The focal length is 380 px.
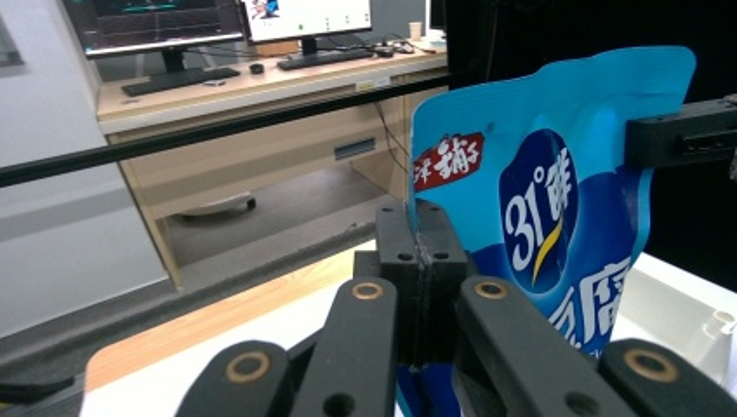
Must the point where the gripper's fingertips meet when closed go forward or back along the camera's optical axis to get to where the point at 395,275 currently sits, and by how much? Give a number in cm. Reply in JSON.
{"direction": "back", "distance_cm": 3.3}

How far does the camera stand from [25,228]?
1.19 m

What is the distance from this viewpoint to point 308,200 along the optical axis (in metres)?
2.11

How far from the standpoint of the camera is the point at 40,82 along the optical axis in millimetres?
1073

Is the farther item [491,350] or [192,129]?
[192,129]

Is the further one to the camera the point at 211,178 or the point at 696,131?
the point at 211,178

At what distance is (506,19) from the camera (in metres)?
1.39

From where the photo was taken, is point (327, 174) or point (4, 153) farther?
point (327, 174)

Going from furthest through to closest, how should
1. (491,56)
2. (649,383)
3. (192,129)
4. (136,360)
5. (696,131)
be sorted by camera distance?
(491,56) → (192,129) → (136,360) → (696,131) → (649,383)

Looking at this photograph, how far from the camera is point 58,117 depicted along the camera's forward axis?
3.687 feet

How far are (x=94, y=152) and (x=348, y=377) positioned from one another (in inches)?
44.95

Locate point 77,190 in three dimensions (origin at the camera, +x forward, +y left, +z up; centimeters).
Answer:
(122.2, 95.3, 6.0)

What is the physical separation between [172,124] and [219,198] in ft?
1.14

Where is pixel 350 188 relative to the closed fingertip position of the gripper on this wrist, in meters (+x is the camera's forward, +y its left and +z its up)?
(2.093, 0.120, 0.125)

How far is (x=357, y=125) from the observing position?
169.3cm

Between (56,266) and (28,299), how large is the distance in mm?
143

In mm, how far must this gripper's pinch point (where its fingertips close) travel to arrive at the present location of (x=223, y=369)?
69

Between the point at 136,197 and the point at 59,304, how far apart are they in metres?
0.47

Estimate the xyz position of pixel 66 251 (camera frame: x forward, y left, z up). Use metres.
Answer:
(1.275, 1.030, -0.144)

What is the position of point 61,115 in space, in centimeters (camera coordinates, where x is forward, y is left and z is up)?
(112.6, 92.6, 28.1)

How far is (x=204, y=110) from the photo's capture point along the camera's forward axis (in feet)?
4.24

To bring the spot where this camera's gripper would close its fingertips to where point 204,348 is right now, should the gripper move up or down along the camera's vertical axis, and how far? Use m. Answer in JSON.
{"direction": "down", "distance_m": 0.181}

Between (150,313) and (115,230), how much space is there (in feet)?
1.14

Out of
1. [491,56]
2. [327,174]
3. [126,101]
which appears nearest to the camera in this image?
[126,101]

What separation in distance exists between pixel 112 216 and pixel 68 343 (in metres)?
0.48

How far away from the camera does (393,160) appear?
1969 mm

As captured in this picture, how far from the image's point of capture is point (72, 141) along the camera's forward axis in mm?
1165
